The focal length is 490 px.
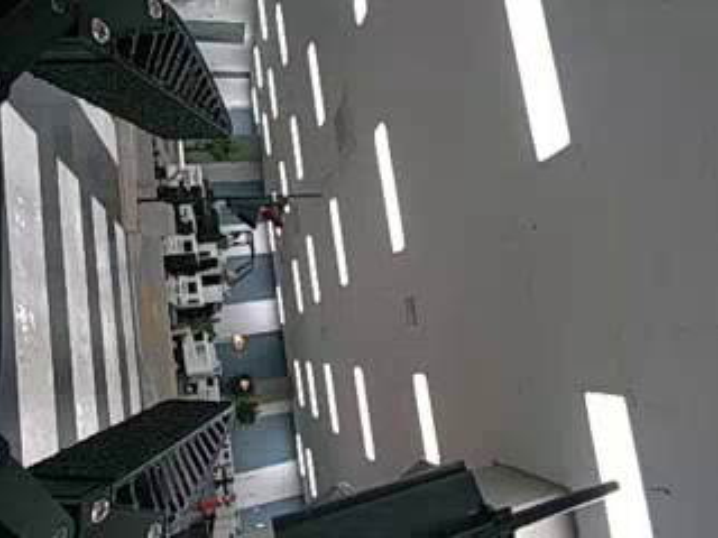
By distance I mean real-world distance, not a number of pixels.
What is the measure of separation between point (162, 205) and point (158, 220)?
217 mm

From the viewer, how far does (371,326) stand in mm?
5937

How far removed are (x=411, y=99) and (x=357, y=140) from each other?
1.718 m

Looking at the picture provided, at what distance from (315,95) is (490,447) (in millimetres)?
5962

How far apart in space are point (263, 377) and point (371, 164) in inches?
429.43

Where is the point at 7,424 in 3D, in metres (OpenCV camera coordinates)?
(-1.778, 0.795, 2.669)

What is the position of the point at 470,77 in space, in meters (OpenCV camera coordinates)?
(0.709, -1.226, 3.039)

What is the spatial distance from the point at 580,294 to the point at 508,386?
0.966 meters

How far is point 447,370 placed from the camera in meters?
3.871

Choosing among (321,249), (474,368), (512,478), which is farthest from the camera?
(321,249)

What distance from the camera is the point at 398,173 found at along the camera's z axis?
178.00 inches

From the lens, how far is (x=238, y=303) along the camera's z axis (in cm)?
1501.1

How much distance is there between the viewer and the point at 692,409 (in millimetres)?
1681

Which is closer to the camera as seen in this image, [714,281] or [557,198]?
[714,281]

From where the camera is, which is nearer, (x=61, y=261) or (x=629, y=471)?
(x=629, y=471)

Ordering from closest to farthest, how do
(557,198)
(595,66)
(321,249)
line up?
(595,66), (557,198), (321,249)

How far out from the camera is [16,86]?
130.66 inches

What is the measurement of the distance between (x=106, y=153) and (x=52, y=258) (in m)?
2.512

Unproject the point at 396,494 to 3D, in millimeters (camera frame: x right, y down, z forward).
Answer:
(131, 784, 1687)

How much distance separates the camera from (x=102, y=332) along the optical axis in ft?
15.345

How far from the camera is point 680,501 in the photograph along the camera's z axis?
5.786 feet

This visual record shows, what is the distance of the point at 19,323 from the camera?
2927mm

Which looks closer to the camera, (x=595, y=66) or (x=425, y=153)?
(x=595, y=66)
